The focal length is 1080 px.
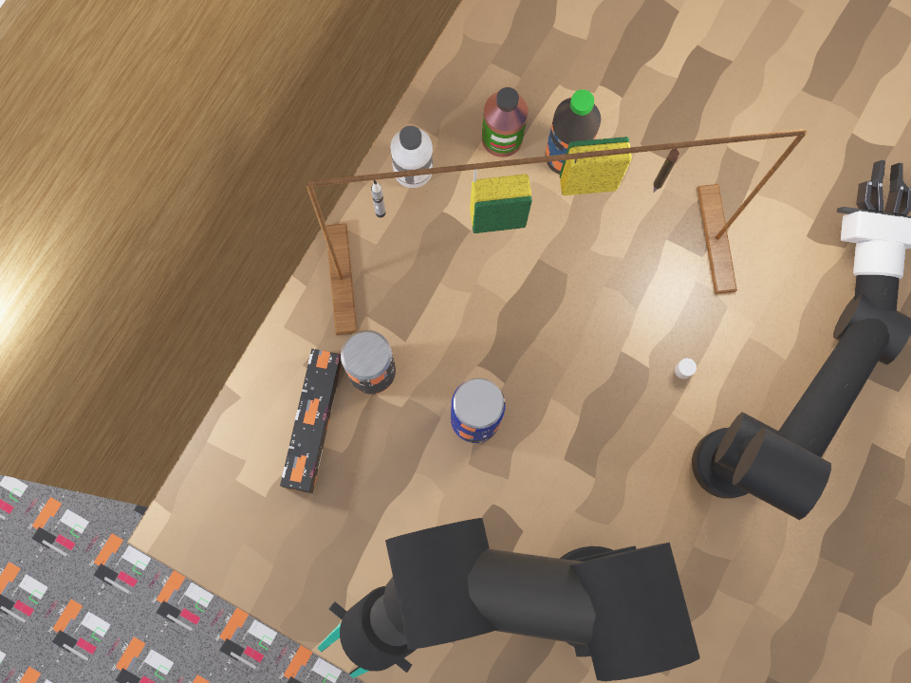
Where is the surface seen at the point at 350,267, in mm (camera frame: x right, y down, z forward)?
(-148, -105, 1532)

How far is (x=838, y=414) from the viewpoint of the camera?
1.255 metres

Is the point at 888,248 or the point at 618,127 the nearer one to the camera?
the point at 888,248

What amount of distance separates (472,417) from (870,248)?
59.1cm

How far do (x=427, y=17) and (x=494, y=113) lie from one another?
0.923 meters

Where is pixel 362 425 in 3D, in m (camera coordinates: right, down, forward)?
(-0.128, 0.116, 1.495)

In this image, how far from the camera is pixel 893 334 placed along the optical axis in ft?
4.722

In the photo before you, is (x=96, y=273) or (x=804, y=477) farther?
(x=96, y=273)

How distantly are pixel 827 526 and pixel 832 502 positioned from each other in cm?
3.4

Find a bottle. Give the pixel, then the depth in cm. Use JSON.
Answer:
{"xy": [504, 122], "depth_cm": 147.6}

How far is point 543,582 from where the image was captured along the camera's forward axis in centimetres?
105.7

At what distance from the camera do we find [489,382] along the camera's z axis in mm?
1363

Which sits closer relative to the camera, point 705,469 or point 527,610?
point 527,610

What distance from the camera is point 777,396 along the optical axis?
151.1 cm

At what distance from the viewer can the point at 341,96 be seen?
6.678ft

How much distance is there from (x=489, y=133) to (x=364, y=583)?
2.106 ft

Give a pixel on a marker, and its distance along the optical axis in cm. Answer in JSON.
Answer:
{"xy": [666, 169], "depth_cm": 121.4}

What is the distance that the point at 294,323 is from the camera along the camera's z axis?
152.4 cm

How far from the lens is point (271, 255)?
214.6 cm
